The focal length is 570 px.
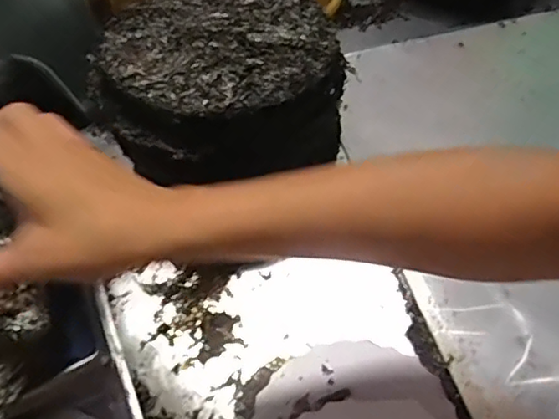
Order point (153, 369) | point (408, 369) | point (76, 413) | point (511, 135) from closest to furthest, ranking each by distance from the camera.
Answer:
1. point (76, 413)
2. point (408, 369)
3. point (153, 369)
4. point (511, 135)

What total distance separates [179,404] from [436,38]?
513 millimetres

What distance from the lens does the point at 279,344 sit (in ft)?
1.577

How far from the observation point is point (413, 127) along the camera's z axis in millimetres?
627

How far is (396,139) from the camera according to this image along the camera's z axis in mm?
620

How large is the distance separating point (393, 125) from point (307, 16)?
0.592 feet

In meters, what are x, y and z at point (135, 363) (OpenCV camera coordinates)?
(-0.112, 0.119, 0.477)

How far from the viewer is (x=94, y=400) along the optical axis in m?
0.384

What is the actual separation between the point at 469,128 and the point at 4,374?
1.629ft

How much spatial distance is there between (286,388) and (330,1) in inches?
20.00

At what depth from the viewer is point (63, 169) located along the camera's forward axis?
309 millimetres

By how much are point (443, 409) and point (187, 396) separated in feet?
0.623

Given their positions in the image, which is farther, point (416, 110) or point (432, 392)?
point (416, 110)

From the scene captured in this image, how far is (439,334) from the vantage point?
473 mm

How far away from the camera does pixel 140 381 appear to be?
0.468 m

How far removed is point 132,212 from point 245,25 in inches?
10.56

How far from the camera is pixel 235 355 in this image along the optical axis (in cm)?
47.7

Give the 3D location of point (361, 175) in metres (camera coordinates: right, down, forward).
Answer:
(0.043, -0.018, 0.296)

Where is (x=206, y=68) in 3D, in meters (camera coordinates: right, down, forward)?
(-0.059, -0.116, 0.459)

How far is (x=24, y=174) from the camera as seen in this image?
0.304 m

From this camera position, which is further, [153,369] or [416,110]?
[416,110]

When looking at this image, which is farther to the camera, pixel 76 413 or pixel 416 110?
pixel 416 110

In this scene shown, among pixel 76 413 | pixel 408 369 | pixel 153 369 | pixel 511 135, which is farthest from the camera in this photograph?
pixel 511 135
